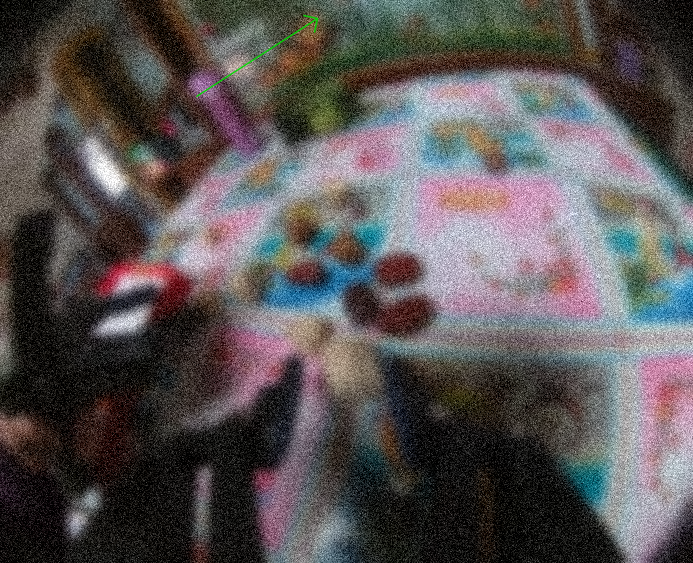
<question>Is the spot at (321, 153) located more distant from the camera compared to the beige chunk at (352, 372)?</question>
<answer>Yes.</answer>
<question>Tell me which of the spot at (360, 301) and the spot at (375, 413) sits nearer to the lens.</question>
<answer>The spot at (375, 413).</answer>
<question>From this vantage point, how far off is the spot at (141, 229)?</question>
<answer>284.2 cm.</answer>
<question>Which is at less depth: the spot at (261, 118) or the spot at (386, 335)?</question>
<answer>The spot at (386, 335).</answer>
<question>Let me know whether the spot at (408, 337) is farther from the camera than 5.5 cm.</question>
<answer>Yes.</answer>
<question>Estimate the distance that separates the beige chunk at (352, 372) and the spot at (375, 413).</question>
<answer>2.8 cm.</answer>
